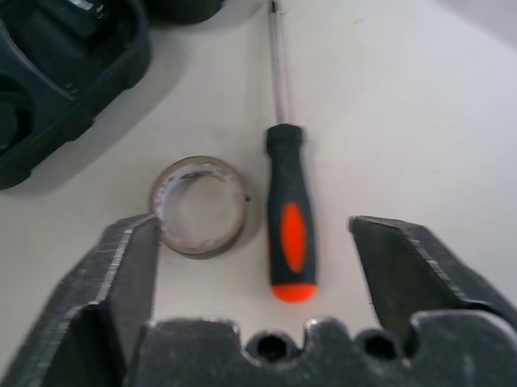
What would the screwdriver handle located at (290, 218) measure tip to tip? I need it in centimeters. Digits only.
9.2
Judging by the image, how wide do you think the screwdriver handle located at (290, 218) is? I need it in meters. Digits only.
0.021
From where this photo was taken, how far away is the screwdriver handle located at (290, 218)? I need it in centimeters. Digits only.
17.6
